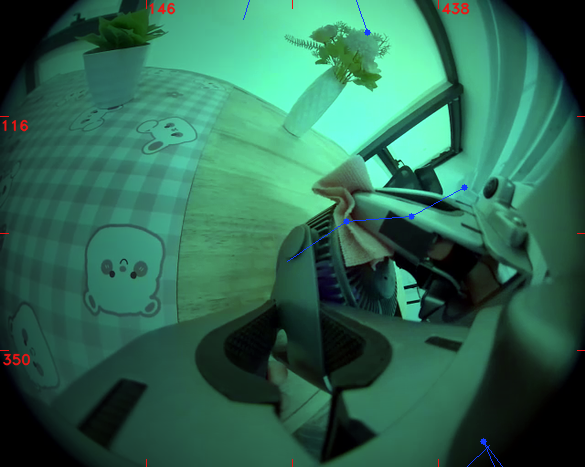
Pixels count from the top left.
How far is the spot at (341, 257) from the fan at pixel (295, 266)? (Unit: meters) 0.036 m.
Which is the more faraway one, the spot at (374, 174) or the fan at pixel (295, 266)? The spot at (374, 174).
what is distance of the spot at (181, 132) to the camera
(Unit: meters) 0.140 m.
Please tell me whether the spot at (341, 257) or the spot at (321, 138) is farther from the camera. The spot at (321, 138).
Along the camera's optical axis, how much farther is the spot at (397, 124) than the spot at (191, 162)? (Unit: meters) 0.580 m.
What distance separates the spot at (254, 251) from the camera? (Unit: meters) 0.147 m.
